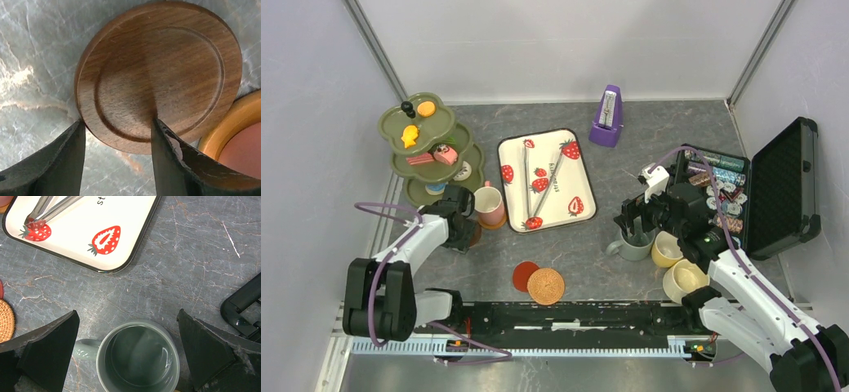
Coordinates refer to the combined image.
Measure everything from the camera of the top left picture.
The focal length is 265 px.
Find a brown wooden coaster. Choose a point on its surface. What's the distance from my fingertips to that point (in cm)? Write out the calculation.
Where the fingertips would meet: at (116, 126), depth ≈ 14.9 cm
Brown wooden coaster: at (158, 74), depth ≈ 12.8 cm
Ahead = object depth − fingertip depth = 12.8 − 14.9 = -2.1 cm
Right of the fingertips ≈ 2.1 cm
Down from the fingertips ≈ -2.8 cm
Total distance = √(ahead² + right² + down²) = √((-2.1)² + 2.1² + (-2.8)²) = 4.1 cm
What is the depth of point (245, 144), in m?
0.156
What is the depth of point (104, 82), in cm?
12.7
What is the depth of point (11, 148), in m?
0.151
